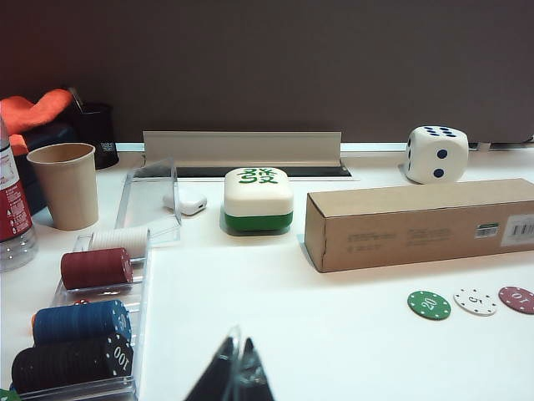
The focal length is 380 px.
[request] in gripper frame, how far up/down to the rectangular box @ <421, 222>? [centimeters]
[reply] 13.7 centimeters down
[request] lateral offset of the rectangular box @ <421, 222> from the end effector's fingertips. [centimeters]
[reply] 16.4 centimeters right
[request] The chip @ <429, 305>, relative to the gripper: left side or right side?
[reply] right
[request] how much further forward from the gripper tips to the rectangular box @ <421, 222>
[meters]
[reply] 0.281 meters
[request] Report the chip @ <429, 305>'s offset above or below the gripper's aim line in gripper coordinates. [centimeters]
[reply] 18.1 centimeters down
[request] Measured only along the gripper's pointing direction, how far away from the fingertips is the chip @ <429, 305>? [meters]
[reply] 0.205 meters
